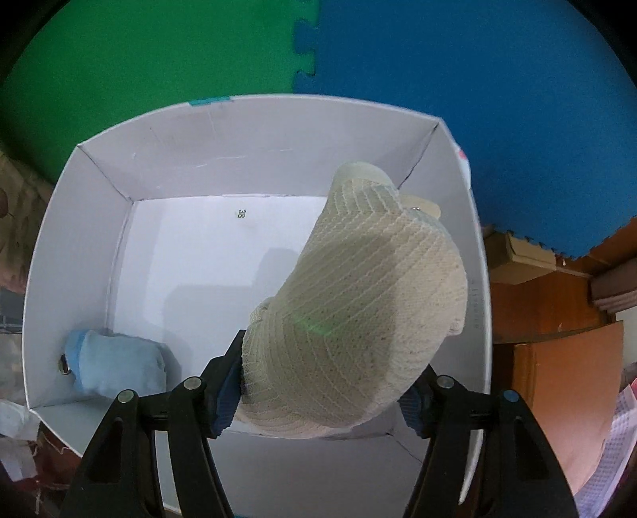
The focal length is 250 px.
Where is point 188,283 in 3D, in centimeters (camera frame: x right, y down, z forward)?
(-12.3, 1.4, 21.3)

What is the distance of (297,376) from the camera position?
73mm

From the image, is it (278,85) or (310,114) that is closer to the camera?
(310,114)

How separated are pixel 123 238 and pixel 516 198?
70.0 cm

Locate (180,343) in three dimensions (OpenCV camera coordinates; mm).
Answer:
(-126, 70, 196)

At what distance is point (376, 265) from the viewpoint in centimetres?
6.7

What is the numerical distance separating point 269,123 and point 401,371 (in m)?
0.18

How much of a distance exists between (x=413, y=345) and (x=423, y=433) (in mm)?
38

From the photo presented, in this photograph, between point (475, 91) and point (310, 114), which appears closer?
point (310, 114)

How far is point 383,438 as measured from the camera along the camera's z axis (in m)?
0.17

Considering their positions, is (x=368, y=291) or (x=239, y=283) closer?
(x=368, y=291)

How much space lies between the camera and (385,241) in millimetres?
69

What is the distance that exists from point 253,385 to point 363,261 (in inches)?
2.57

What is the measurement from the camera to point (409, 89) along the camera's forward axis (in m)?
0.25

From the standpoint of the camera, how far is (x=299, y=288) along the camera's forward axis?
78 mm

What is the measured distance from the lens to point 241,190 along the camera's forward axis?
0.24m

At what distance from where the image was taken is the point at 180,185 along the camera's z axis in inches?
8.75
